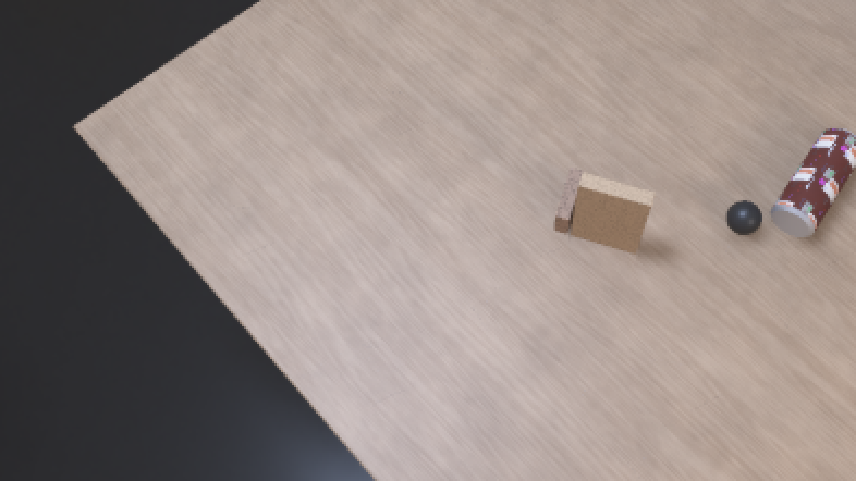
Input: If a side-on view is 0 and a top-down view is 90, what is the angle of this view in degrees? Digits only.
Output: 65
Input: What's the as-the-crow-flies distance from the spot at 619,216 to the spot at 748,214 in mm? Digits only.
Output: 158
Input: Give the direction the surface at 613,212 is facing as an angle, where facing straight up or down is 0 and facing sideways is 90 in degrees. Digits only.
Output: 90
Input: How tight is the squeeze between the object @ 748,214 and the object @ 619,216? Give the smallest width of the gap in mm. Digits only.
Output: 101
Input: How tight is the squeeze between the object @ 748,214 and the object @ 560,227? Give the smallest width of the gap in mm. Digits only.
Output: 170
